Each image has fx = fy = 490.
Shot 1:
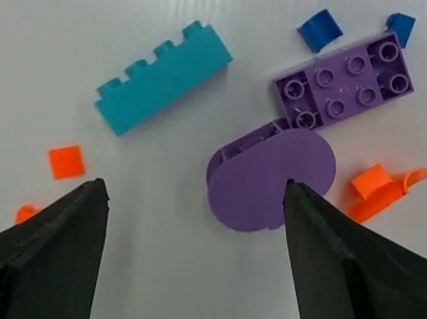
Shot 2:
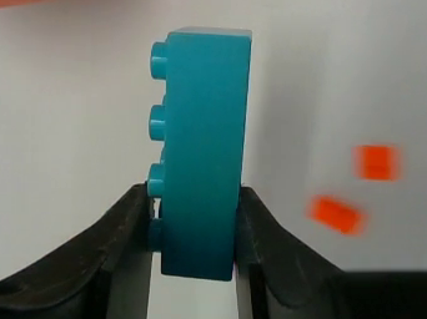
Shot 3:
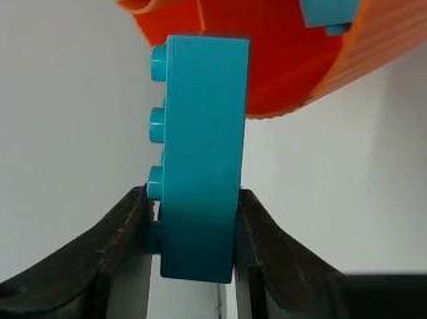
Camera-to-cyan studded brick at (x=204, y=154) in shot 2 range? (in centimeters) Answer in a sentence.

The cyan studded brick at (x=204, y=154) in shot 2 is at a depth of 12.4 centimeters.

